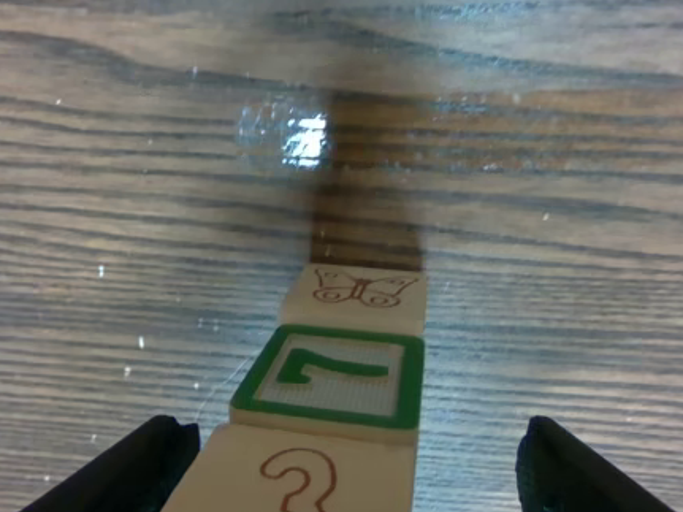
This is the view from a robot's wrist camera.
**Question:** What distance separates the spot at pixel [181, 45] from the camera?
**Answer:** It's about 11.8 cm away.

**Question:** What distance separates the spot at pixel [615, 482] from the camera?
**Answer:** It's about 6.9 cm away.

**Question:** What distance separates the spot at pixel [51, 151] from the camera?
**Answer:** It's about 12.8 cm away.

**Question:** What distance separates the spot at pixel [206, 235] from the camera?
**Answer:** It's about 13.3 cm away.

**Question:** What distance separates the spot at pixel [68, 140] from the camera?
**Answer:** It's about 12.6 cm away.

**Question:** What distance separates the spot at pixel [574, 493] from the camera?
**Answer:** It's about 7.3 cm away.

